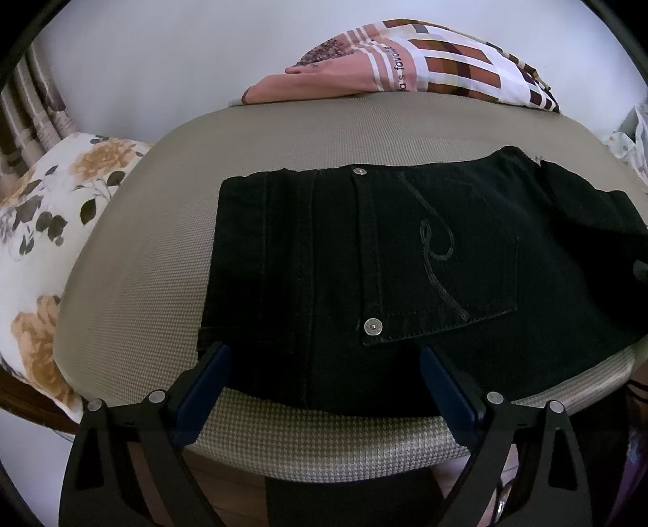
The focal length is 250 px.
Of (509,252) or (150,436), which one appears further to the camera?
(509,252)

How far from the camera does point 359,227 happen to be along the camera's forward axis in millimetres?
147

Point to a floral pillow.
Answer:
(45, 227)

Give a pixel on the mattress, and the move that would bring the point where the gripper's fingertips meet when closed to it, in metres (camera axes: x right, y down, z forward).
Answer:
[162,243], offset (-0.171, -0.067, 0.092)

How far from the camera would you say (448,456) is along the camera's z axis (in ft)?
0.323

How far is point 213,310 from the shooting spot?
0.129 metres

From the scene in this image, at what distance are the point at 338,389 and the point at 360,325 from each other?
0.035 metres

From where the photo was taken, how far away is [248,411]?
129mm

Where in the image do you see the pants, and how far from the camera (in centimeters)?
(365,264), 13.9 centimeters

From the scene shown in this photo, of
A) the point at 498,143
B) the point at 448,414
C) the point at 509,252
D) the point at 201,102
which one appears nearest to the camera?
the point at 448,414

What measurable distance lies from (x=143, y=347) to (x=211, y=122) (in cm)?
45.4

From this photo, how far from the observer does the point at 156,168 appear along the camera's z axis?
0.334 m

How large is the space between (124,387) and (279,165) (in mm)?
273

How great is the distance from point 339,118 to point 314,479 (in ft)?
1.292

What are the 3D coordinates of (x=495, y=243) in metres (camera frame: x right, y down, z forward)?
(0.116, -0.021, 0.141)

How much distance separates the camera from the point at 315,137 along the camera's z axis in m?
0.283

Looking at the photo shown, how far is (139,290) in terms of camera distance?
194 mm

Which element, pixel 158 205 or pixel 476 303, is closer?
pixel 476 303

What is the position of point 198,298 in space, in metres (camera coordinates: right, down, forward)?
(-0.099, 0.019, 0.179)

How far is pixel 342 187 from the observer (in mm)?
161
